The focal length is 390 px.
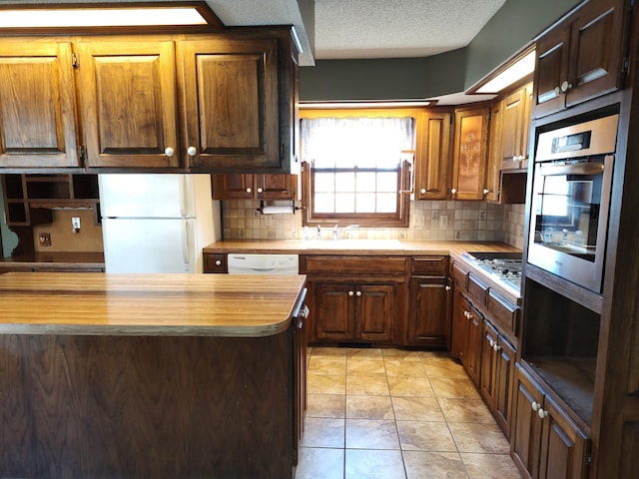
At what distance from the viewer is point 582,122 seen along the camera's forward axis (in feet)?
4.84

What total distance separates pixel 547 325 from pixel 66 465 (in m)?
2.39

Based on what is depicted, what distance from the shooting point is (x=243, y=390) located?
1758 millimetres

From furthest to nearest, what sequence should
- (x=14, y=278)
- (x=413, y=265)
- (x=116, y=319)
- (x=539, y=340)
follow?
1. (x=413, y=265)
2. (x=14, y=278)
3. (x=539, y=340)
4. (x=116, y=319)

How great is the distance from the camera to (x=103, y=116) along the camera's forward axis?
1.80m

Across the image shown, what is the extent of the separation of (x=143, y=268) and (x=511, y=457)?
2840 millimetres

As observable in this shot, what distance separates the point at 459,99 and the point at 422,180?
720 millimetres

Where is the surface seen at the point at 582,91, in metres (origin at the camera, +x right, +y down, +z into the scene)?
(0.95, -0.53, 1.39)

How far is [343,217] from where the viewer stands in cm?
389

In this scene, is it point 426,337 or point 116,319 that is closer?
point 116,319

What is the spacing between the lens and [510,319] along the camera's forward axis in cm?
201

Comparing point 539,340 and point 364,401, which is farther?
point 364,401

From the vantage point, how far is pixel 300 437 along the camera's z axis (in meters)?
2.04

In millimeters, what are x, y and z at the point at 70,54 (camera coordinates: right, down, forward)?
(-1139, -847, 1766)

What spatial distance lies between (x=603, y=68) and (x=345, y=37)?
6.31 ft

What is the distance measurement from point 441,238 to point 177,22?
2.96 meters

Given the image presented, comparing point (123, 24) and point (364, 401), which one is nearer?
point (123, 24)

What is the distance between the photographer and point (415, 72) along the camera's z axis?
3215mm

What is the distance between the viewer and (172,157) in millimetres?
1814

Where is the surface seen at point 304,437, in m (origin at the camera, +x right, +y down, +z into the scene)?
(-0.09, 1.17, 2.27)

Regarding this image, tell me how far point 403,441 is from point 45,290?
2.13 meters

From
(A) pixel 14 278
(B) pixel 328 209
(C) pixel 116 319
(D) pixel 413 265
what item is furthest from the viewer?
(B) pixel 328 209

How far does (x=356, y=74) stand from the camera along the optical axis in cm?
327
